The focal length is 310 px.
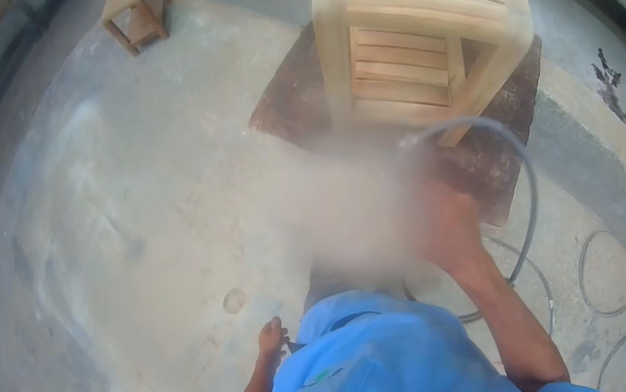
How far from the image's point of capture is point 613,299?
3.353 ft

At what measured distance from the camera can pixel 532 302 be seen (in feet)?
3.82

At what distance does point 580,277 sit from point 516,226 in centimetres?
55.2

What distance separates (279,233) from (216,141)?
588 mm

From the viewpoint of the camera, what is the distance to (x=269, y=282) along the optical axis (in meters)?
1.36

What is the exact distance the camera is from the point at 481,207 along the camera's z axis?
2.236ft

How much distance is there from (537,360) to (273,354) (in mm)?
475

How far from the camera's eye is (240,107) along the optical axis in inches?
61.32

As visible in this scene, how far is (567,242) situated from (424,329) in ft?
4.64

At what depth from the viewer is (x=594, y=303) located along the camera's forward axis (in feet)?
3.49

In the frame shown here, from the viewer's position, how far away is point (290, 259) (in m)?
1.36

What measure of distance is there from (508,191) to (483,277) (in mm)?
508

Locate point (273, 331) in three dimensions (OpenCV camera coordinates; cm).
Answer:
(-9.3, 29.5, 63.0)

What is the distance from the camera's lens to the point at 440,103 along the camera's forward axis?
617mm

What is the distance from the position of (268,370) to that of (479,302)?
395mm

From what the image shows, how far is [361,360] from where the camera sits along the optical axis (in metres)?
0.28

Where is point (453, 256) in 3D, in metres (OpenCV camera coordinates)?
(0.147, 0.063, 0.295)

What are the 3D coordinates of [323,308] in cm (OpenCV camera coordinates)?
(1.6, 21.2, 55.7)
